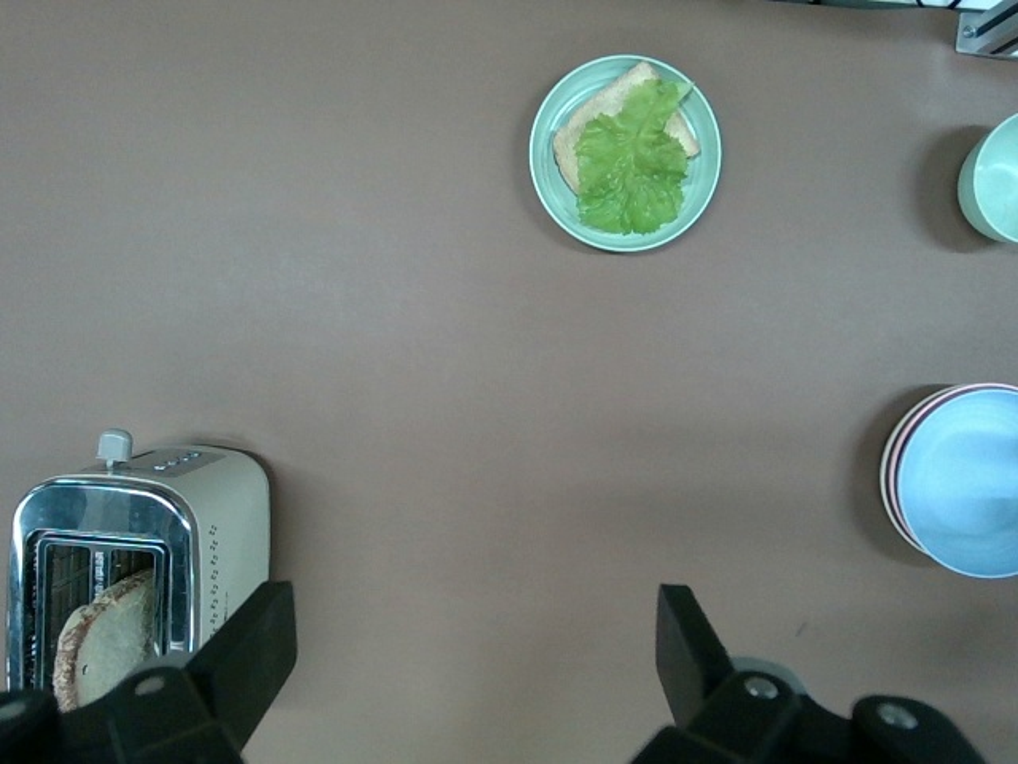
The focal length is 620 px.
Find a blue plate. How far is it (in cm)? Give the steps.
Position in the image: (584, 80)
Edges: (625, 54), (625, 250)
Size in the image = 250 - 54 = 196 px
Physical size ≈ 19.7 cm
Depth = focal length × physical size / size in the image = 620 × 19.7 / 196 = 62.3 cm
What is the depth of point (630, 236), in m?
0.646
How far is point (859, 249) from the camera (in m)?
0.663
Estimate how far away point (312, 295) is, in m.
0.655
